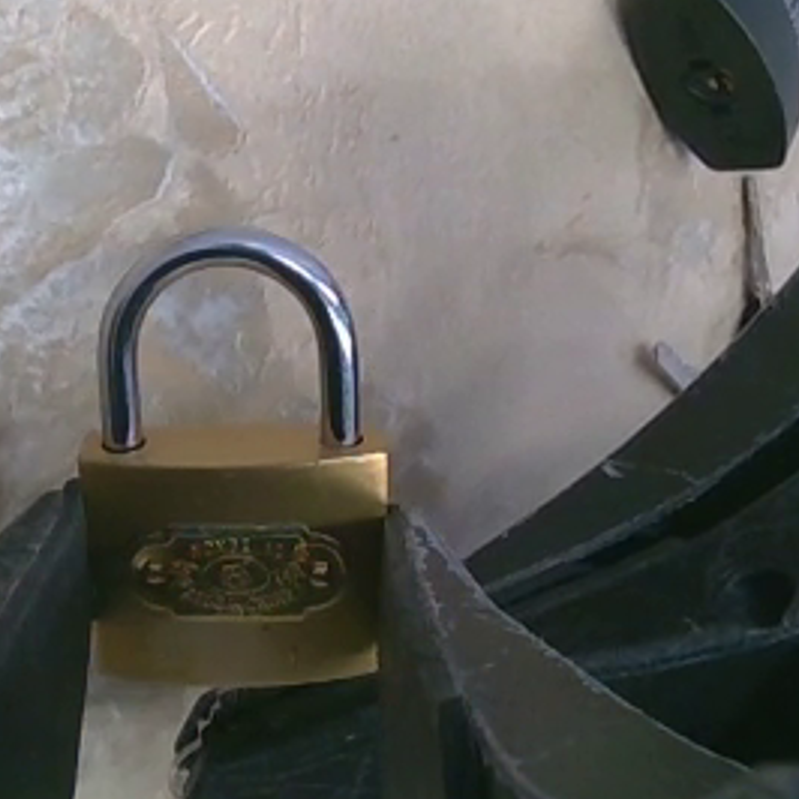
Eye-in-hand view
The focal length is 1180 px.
Query: Sweeping the small brass padlock at pixel <235, 536> farther from the black padlock at pixel <722, 10>: fingers go on which side of the small brass padlock at pixel <235, 536>, right or left, in the camera view?
Result: Right
Query: Looking at this photo's reflection in a mirror, which side of the picture is the black padlock at pixel <722, 10> on, right or left?
Result: Left
Query: Were the two exactly the same model, which would appear bigger in this gripper's view, the black padlock at pixel <722, 10> or the shackle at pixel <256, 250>?
Result: The shackle
Query: Would the black padlock at pixel <722, 10> need a longer hook than the shackle to pull it in to the camera?
Result: Yes
